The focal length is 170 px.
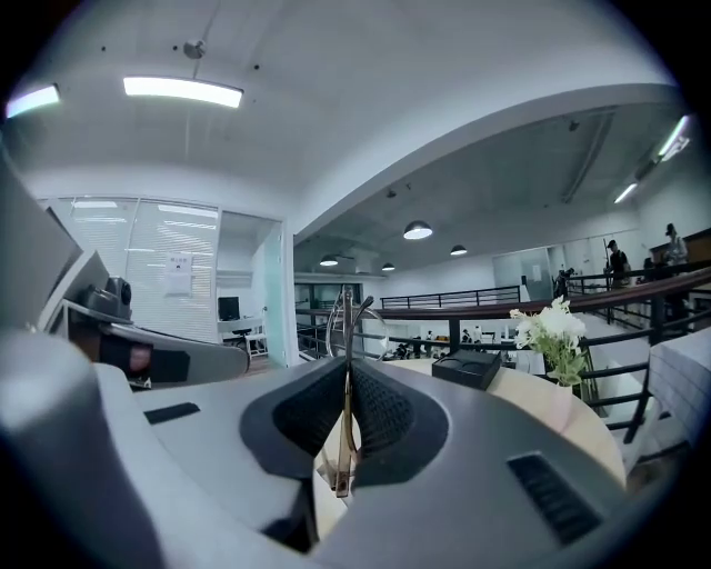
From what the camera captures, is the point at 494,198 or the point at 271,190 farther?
the point at 494,198

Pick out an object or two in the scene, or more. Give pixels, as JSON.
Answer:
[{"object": "folded glasses", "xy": [346, 322]}]

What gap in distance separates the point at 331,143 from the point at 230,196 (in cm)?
138.8

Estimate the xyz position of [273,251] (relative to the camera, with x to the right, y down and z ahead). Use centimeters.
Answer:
(-116.2, -39.7, 229.6)

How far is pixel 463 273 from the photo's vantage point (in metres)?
4.76

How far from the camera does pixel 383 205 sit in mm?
3611

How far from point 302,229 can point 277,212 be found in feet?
1.46

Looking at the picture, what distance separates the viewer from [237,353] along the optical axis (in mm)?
106

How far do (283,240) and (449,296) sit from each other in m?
5.26

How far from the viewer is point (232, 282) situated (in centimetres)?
355.3

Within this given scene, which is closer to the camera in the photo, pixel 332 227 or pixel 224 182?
pixel 224 182

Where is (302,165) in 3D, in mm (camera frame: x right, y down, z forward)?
(-772, -1734, 2208)

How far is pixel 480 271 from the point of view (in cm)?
440.2

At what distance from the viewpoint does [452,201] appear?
343.0 cm

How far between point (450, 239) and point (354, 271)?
3.20 m

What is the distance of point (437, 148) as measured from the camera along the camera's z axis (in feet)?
2.97

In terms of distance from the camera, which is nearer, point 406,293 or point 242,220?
point 242,220

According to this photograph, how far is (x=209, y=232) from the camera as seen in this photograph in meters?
1.51
